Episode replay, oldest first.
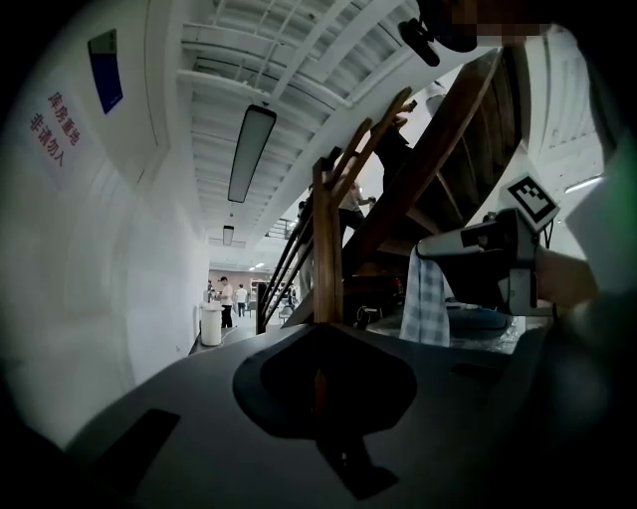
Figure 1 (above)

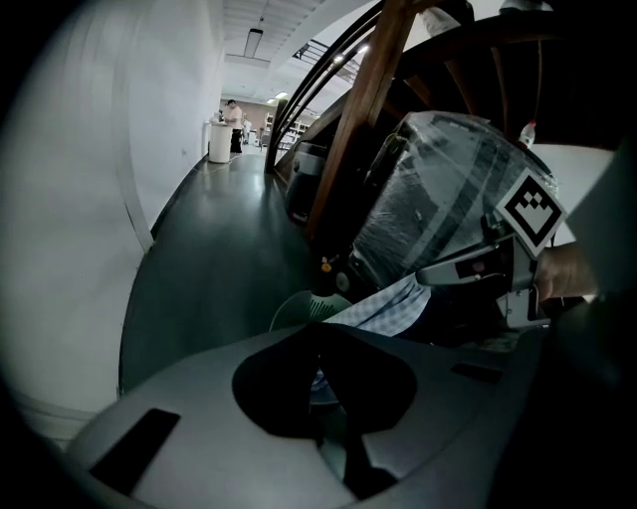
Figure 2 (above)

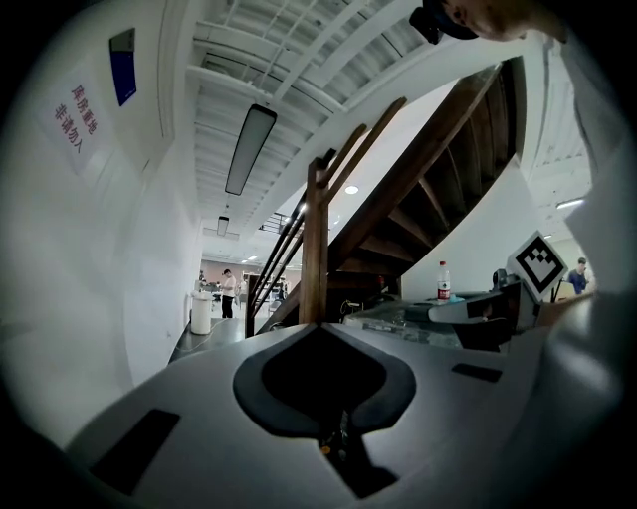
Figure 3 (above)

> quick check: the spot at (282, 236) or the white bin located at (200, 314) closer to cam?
spot at (282, 236)
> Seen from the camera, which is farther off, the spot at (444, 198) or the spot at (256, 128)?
spot at (444, 198)
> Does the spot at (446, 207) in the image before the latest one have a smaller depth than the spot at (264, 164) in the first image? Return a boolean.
true
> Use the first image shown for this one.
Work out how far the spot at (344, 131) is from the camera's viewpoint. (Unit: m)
0.97
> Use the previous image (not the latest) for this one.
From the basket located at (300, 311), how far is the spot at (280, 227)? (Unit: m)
0.86
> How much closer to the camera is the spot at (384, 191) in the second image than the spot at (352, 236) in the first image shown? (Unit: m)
0.40
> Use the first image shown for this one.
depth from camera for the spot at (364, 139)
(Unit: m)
0.94
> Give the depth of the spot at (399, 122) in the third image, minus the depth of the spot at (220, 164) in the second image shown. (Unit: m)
-1.52
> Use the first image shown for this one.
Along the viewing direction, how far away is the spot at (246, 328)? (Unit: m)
3.68
